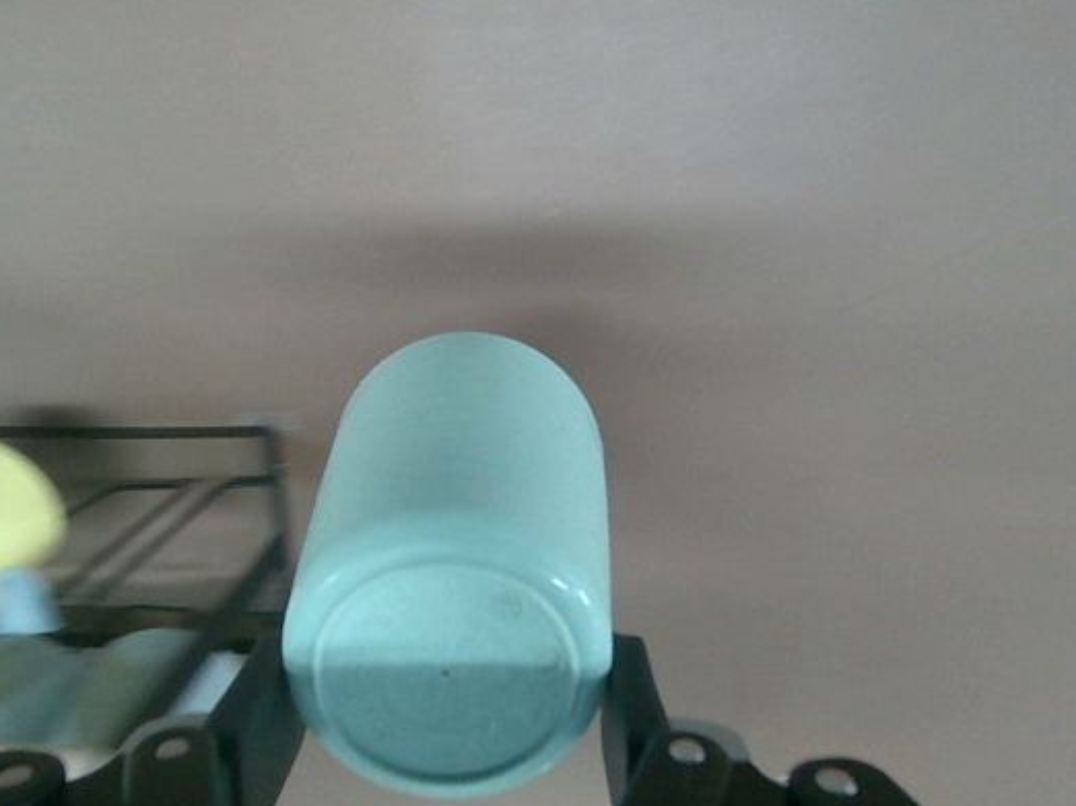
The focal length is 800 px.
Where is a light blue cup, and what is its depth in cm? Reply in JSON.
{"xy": [448, 644], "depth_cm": 13.2}
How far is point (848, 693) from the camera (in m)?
0.435
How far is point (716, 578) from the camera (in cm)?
42.1
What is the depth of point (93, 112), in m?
0.373
